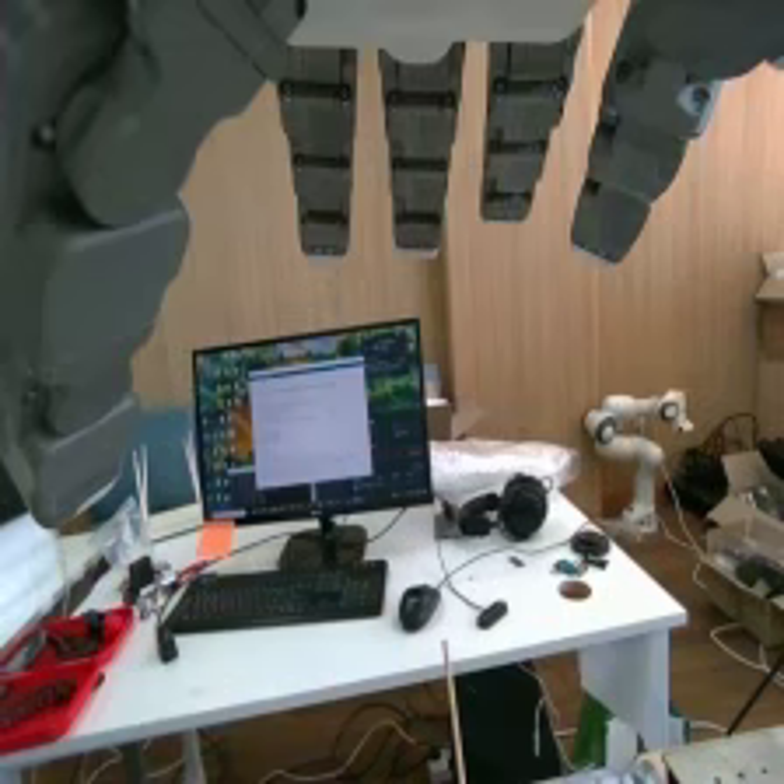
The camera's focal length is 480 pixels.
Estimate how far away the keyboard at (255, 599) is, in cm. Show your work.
Actual size ≈ 43.6 cm
Endpoints: (175, 606), (384, 588)
Apparent size = √((384 − 175)² + (606 − 588)²) = 210 px
Distance from the camera = focal length × actual size / apparent size = 480 × 43.6 / 210 = 99.7 cm
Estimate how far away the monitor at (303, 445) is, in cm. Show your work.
Actual size ≈ 52.1 cm
Endpoints: (201, 455), (424, 435)
Apparent size = √((424 − 201)² + (455 − 435)²) = 224 px
Distance from the camera = focal length × actual size / apparent size = 480 × 52.1 / 224 = 111.6 cm
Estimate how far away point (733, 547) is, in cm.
193.4
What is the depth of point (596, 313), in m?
2.68
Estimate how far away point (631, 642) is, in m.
0.83
